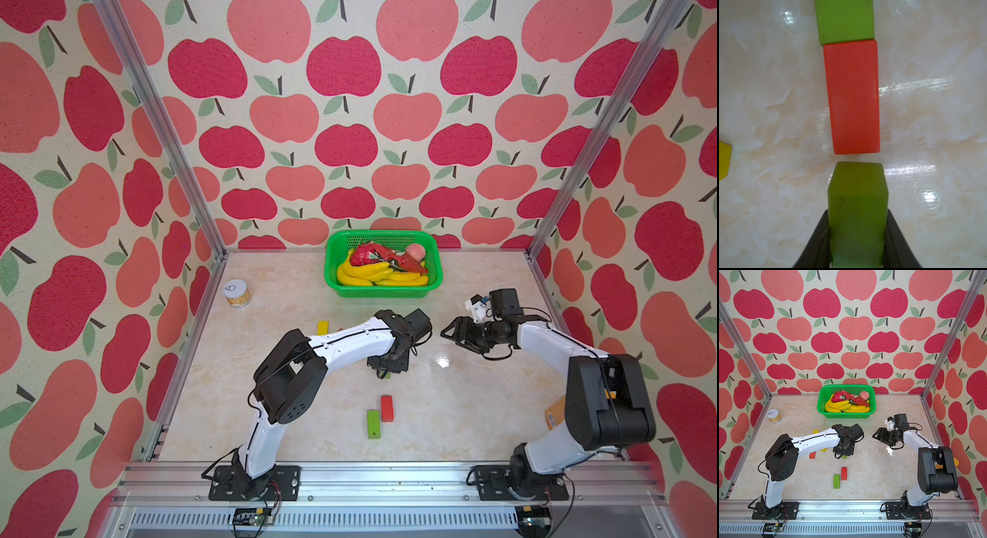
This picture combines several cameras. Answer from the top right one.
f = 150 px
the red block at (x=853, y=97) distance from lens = 3.4 inches
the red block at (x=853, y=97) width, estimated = 1.1 inches
